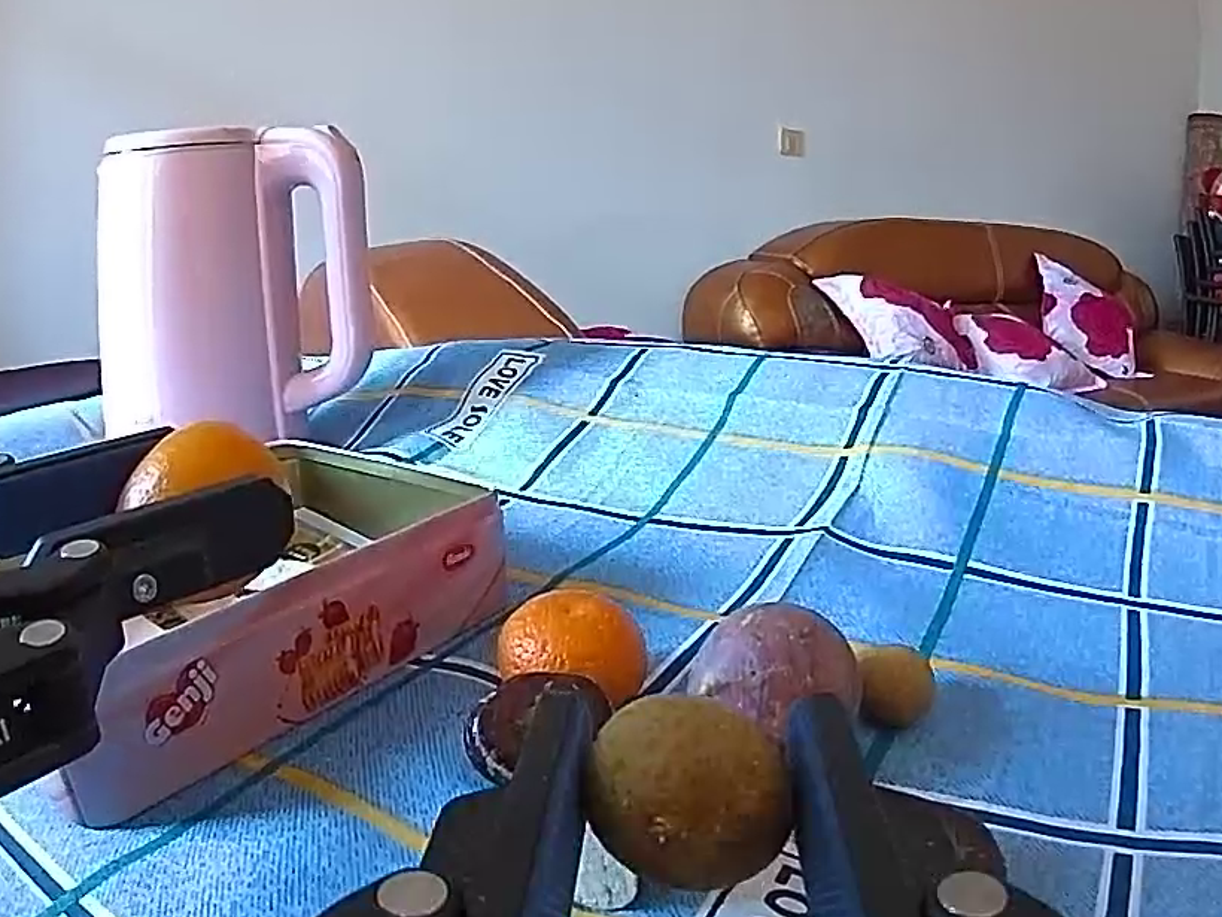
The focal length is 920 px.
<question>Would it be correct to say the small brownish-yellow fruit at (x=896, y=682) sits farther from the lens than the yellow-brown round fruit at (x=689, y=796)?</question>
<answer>Yes</answer>
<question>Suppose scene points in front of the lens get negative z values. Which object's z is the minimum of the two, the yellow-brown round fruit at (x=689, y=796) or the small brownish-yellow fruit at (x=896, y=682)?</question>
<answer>The small brownish-yellow fruit</answer>
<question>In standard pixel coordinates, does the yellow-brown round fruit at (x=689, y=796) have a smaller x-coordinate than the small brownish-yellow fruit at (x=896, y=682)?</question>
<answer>Yes</answer>
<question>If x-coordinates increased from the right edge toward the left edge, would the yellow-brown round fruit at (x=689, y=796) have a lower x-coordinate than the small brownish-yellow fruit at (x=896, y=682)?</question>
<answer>No</answer>
